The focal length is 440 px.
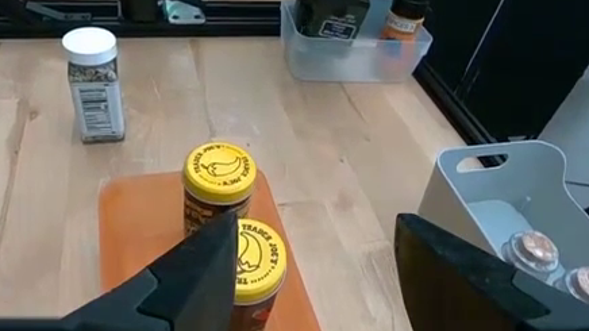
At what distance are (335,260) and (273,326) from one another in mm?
84

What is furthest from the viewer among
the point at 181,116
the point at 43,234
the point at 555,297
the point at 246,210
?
the point at 181,116

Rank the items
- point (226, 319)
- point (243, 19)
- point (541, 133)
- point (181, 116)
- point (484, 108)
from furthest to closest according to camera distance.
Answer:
point (541, 133)
point (484, 108)
point (243, 19)
point (181, 116)
point (226, 319)

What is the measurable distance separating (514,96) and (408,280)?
1910mm

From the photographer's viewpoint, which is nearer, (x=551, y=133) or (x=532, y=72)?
(x=532, y=72)

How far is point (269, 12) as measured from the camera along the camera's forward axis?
669 millimetres

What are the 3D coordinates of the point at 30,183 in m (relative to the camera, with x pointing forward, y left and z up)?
(0.387, 0.240, -0.016)

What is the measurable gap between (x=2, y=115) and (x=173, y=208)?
239mm

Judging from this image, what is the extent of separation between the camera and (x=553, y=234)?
0.42 m

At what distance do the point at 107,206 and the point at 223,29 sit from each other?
1.254 feet

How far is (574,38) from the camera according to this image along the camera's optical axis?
1.61 metres

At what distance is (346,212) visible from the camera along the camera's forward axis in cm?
42.8

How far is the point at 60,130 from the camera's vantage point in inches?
17.22

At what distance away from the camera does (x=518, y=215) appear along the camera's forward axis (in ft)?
1.50

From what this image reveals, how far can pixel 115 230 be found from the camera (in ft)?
1.08

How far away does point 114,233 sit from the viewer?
0.33 metres

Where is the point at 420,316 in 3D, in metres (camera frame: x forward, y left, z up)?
(0.092, -0.026, -0.031)

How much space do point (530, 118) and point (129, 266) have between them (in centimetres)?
195.5

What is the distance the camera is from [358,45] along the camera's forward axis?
0.55 metres

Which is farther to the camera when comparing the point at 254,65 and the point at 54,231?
the point at 254,65

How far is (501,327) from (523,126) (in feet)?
6.94

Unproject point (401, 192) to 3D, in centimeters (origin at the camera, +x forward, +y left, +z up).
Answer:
(46.1, -11.1, -2.8)

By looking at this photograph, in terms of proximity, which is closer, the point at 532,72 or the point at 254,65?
the point at 254,65
